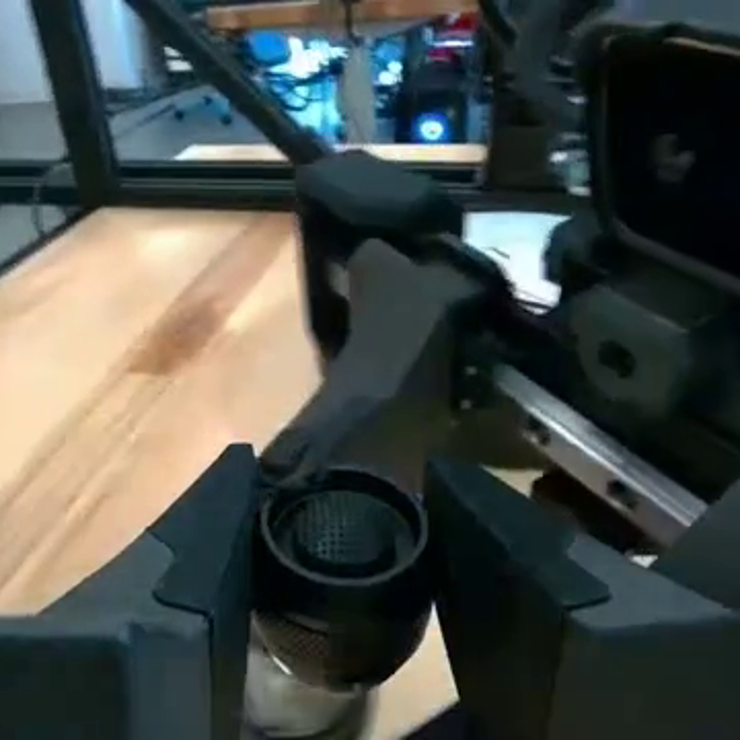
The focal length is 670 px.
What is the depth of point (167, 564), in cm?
6.7
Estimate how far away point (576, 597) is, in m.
0.06
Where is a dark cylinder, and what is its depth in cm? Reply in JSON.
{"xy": [344, 574], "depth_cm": 8.9}
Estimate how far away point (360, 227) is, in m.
0.15
